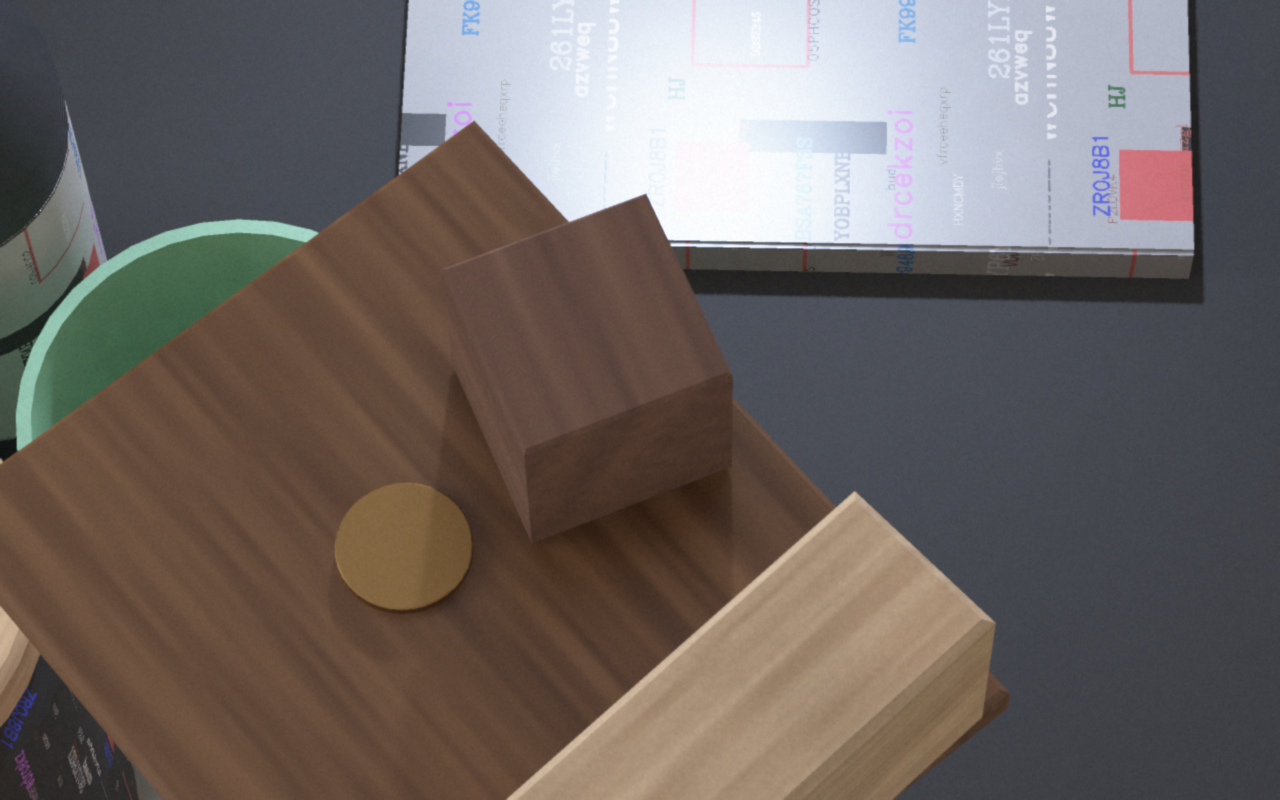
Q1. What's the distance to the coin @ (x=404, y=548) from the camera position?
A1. 668 mm

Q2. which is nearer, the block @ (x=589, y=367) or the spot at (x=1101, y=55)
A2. The block @ (x=589, y=367)

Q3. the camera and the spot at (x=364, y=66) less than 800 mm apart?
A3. No

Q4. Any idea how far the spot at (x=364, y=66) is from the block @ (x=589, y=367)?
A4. 413 mm

